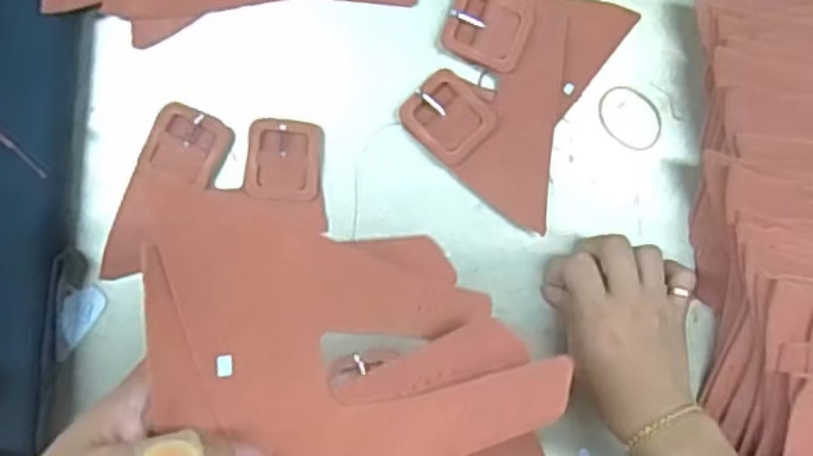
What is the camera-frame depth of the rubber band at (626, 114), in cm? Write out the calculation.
Edges: (598, 118), (663, 118)
True size parallel to the image plane ≈ 4.4 cm
Size in the image = 663 − 598 = 65 px
Focal length ≈ 800 px
Depth = focal length × true size ÷ size in the image = 800 × 4.4 ÷ 65 = 54.2 cm
